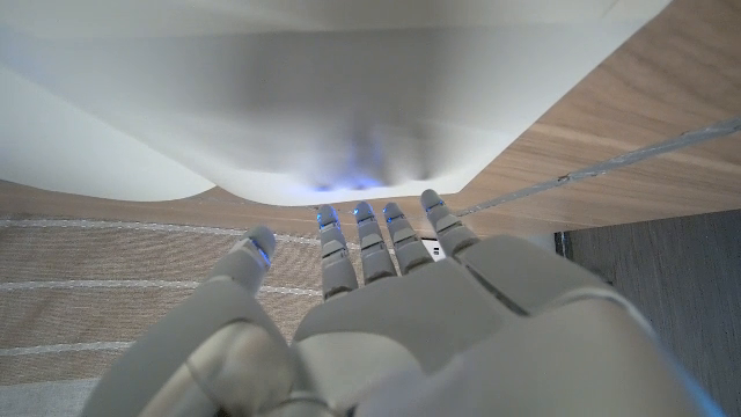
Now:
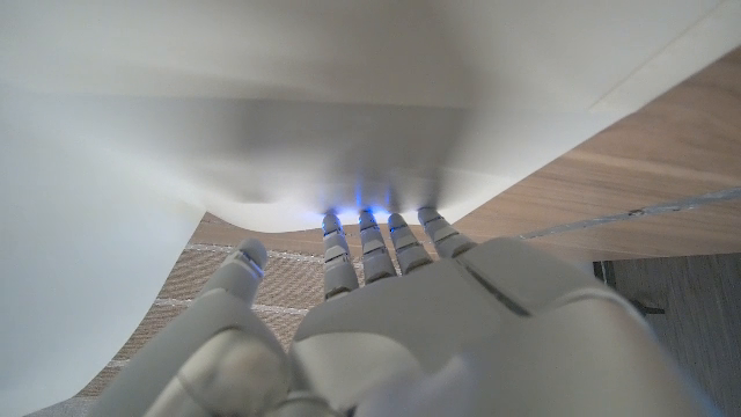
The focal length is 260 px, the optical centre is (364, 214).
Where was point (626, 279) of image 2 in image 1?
[582, 252]
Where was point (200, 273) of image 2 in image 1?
[172, 254]
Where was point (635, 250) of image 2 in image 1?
[575, 218]
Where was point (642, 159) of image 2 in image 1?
[555, 126]
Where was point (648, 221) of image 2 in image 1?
[578, 188]
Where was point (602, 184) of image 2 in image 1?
[531, 151]
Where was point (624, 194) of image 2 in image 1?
[550, 160]
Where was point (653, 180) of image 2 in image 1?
[569, 146]
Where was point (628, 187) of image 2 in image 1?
[552, 153]
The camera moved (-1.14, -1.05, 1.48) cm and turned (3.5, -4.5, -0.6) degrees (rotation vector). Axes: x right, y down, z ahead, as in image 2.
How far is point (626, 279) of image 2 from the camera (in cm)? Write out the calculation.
In image 1: (582, 252)
Lens distortion: small
With the camera's turn undone = (582, 252) rotated by (-3.5, 4.5, 0.6) degrees = (622, 274)
Parallax in y = 274 − 279 = -5 px, too small to triangulate
Depth ≈ 142.2 cm
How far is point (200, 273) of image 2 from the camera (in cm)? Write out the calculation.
In image 1: (172, 254)
Lens distortion: small
With the camera's turn undone = (172, 254) rotated by (-3.5, 4.5, 0.6) degrees = (200, 266)
Parallax in y = 266 − 273 = -7 px, too small to triangulate
Depth ≈ 56.5 cm
